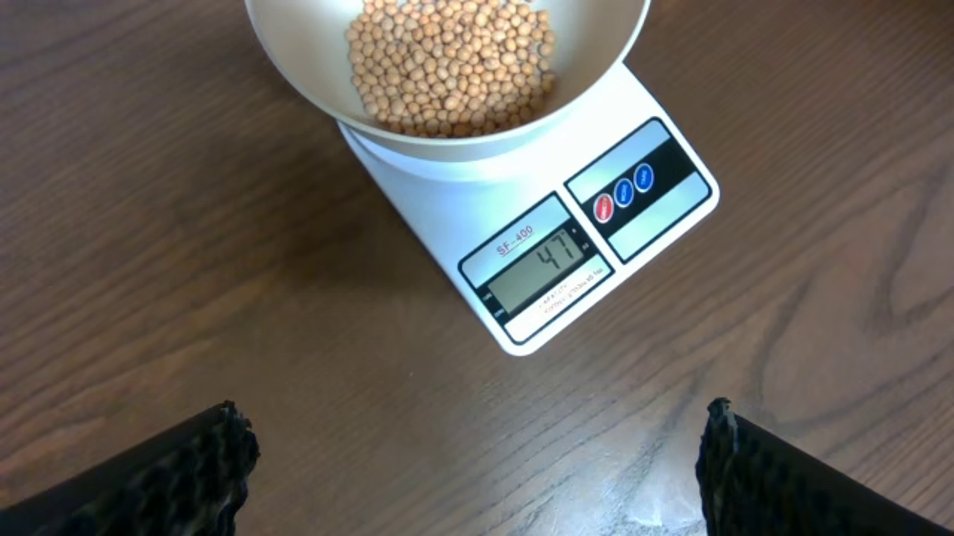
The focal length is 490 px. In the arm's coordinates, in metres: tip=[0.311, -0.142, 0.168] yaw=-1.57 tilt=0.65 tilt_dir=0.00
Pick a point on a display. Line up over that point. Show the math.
Display: pixel (555, 258)
Where the gripper would land: (476, 390)
Offset right in the picture: about 0.041 m
Offset up in the picture: about 0.071 m
Picture right, in the arm's axes = (cos(yaw), sin(yaw)) = (cos(-1.57), sin(-1.57)) = (0.001, -1.000)
Picture up, in the arm's axes = (-sin(yaw), cos(yaw)) = (1.000, 0.001)
Move = offset right * picture right + offset up * picture up = 0.041 * (0.001, -1.000) + 0.071 * (1.000, 0.001) = (0.071, -0.041) m
New position = tip + move = (0.311, -0.142) + (0.071, -0.041) = (0.382, -0.183) m
Length of the move = sqrt(0.071^2 + (-0.041)^2) = 0.082 m
Lined up already (within 0.02 m)? 0.082 >= 0.02, so no
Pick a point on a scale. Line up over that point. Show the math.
Scale: pixel (555, 215)
Where the gripper would land: (476, 390)
Offset right in the picture: about 0.041 m
Offset up in the picture: about 0.094 m
Picture right, in the arm's axes = (cos(yaw), sin(yaw)) = (cos(-1.57), sin(-1.57)) = (0.001, -1.000)
Picture up, in the arm's axes = (-sin(yaw), cos(yaw)) = (1.000, 0.001)
Move = offset right * picture right + offset up * picture up = 0.041 * (0.001, -1.000) + 0.094 * (1.000, 0.001) = (0.094, -0.041) m
New position = tip + move = (0.311, -0.142) + (0.094, -0.041) = (0.405, -0.183) m
Length of the move = sqrt(0.094^2 + (-0.041)^2) = 0.103 m
Lined up already (within 0.02 m)? 0.103 >= 0.02, so no
